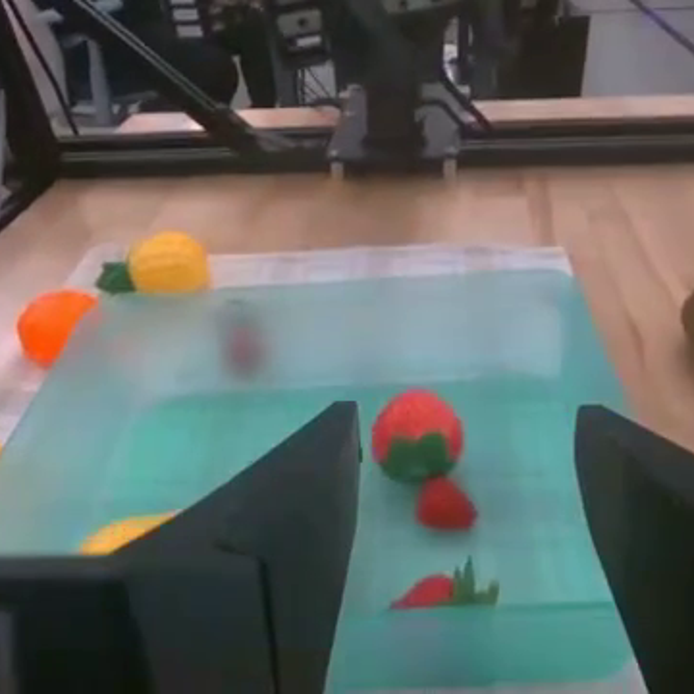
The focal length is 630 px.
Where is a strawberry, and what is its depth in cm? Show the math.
Location: (442, 507)
Edges: (417, 503), (471, 503)
Size in pixels = 471 - 417 = 54 px
Physical size ≈ 2.4 cm
Depth = focal length · physical size / size in pixels = 630 · 2.4 / 54 = 28.0 cm
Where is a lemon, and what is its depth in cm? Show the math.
Location: (168, 259)
Edges: (128, 262), (207, 262)
Size in pixels = 207 - 128 = 79 px
Physical size ≈ 5.1 cm
Depth = focal length · physical size / size in pixels = 630 · 5.1 / 79 = 40.7 cm
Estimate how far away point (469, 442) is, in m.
0.33
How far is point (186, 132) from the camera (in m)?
0.66
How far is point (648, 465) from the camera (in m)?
0.08
